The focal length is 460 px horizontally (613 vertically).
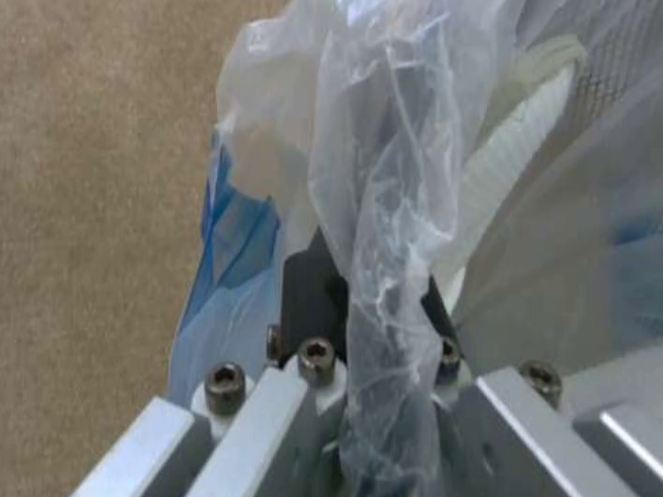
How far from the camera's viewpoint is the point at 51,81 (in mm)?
447

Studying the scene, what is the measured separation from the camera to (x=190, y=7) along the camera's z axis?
551 millimetres

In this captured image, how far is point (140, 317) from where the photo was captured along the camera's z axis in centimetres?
40.6

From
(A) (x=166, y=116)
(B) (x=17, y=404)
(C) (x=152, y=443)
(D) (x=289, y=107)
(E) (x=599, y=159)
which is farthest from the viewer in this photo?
(A) (x=166, y=116)

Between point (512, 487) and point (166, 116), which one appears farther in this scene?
point (166, 116)

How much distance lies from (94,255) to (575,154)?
38.7 cm

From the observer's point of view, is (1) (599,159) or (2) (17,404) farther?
(2) (17,404)

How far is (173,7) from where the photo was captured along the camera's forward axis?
1.771 feet

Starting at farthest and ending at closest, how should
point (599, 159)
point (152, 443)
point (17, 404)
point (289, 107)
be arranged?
point (17, 404) → point (599, 159) → point (289, 107) → point (152, 443)

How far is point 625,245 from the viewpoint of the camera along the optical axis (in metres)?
0.203

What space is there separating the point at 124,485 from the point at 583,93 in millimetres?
183

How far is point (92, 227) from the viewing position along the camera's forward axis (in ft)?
1.363

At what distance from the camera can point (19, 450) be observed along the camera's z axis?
13.33 inches

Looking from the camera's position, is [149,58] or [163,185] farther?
[149,58]

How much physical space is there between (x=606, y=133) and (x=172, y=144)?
40.4cm

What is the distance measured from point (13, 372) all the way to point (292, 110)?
1.125 feet

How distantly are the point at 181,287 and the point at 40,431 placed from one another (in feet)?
0.473

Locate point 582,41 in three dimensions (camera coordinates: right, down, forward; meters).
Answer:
(0.089, -0.055, 0.166)

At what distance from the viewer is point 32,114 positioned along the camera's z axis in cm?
42.8

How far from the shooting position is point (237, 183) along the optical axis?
0.168m

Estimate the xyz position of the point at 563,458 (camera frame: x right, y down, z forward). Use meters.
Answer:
(0.036, 0.024, 0.072)

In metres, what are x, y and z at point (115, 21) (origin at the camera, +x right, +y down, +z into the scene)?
(-0.244, -0.193, 0.501)

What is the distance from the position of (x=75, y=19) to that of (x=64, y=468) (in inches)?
13.92
